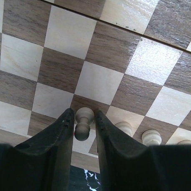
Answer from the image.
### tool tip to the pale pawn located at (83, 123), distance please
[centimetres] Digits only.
1.5

